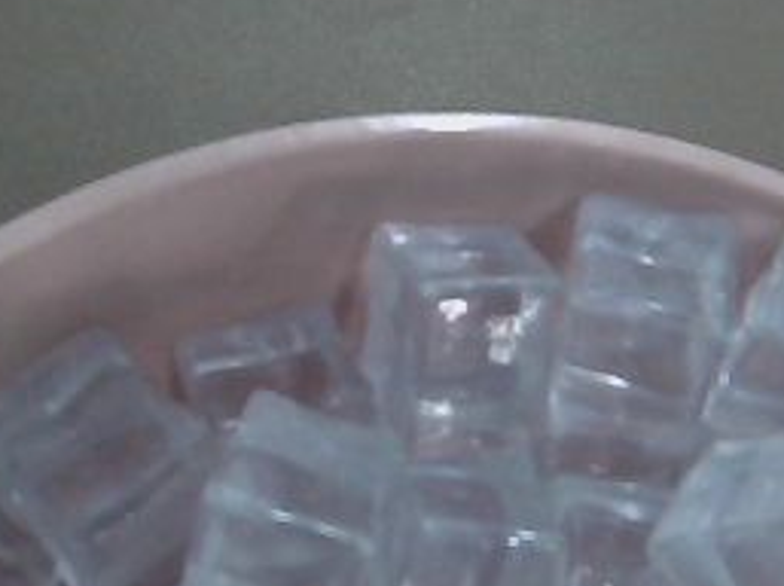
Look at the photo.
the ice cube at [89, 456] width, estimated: 2.9 centimetres.
